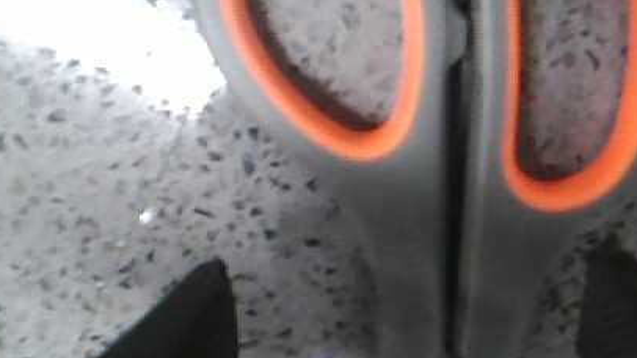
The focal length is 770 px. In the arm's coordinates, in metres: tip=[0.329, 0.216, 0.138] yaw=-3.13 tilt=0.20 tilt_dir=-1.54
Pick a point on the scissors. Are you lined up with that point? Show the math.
Scissors: at (465, 231)
Where the gripper would land: (417, 278)
Error right in the picture: about 0.008 m
Error up in the picture: about 0.008 m
Picture right, in the arm's axes = (cos(yaw), sin(yaw)) = (cos(-3.13), sin(-3.13)) = (-1.000, -0.012)
Picture up, in the arm's axes = (-sin(yaw), cos(yaw)) = (0.012, -1.000)
Move = error right * picture right + error up * picture up = 0.008 * (-1.000, -0.012) + 0.008 * (0.012, -1.000) = (-0.008, -0.008) m
Target = tip + move = (0.329, 0.216) + (-0.008, -0.008) = (0.321, 0.208) m
Length of the move = sqrt((-0.008)^2 + (-0.008)^2) = 0.011 m
Lined up (within 0.02 m)? 0.011 < 0.02, so yes
